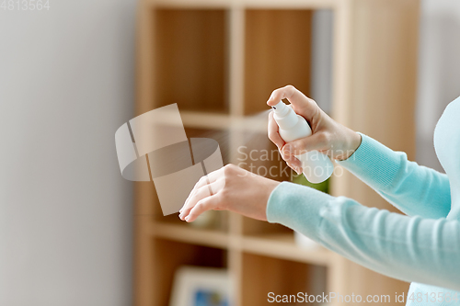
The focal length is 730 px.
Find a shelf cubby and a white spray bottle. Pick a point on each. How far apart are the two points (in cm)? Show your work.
Shelf cubby: pixel (190, 59), depth ≈ 230.7 cm
White spray bottle: pixel (297, 131), depth ≈ 128.3 cm
Offset across the image ≈ 35.5 cm
Depth offset = 230.7 - 128.3 = 102.4 cm
Straight-line distance = √(offset across the image² + depth offset²) = √(35.5² + 102.4²) = 108.4 cm
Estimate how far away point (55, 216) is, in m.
2.161
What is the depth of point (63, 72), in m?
2.135
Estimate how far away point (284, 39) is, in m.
2.050
